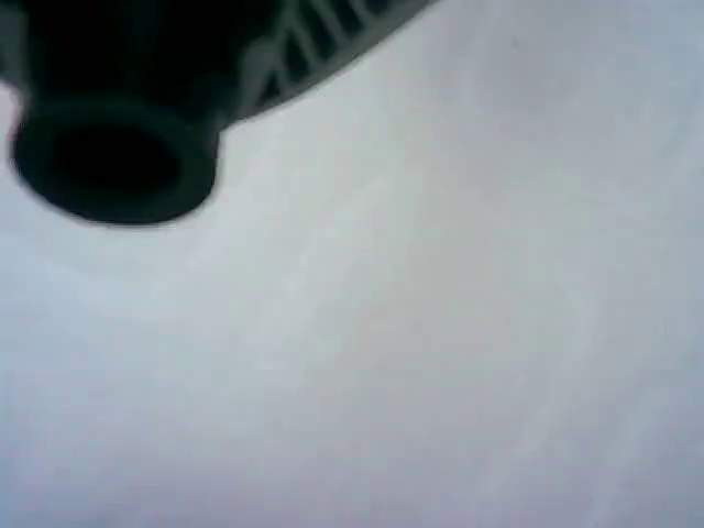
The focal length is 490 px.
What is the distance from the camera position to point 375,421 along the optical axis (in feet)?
0.782

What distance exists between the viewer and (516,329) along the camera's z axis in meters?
0.228

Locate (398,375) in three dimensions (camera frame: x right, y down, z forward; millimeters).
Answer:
(16, 52, 232)

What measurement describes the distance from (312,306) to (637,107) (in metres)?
0.160

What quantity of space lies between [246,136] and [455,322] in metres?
0.122

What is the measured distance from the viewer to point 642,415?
0.240 m

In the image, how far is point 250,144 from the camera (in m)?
0.204

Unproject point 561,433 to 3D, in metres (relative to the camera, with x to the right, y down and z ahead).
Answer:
(0.096, 0.082, 0.242)

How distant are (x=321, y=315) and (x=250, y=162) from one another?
0.241 ft

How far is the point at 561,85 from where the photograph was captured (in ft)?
0.659

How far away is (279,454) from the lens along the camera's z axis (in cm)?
24.2

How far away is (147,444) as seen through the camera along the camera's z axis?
0.783ft

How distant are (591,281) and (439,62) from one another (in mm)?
116

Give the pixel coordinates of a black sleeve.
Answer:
(111, 154)

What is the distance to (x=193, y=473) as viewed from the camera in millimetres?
243
